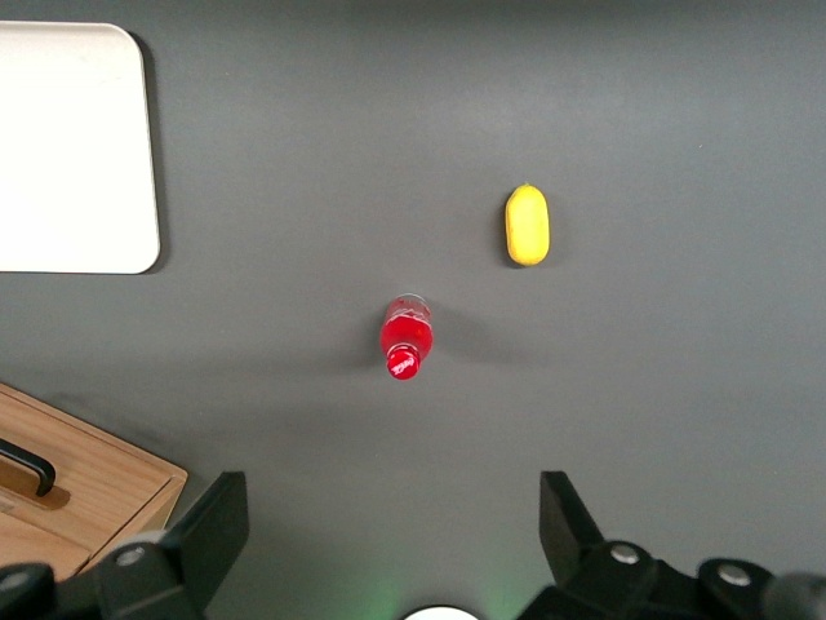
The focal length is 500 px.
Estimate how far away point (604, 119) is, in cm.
54.6
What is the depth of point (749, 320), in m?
0.595
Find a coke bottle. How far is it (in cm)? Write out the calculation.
Pixel: (404, 340)
Edge pixels: (380, 337), (433, 337)
Size in pixels = 433 - 380 = 53 px
Real size ≈ 5.1 cm
Depth = focal length × real size / size in pixels = 500 × 5.1 / 53 = 48.1 cm
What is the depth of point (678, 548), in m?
0.661
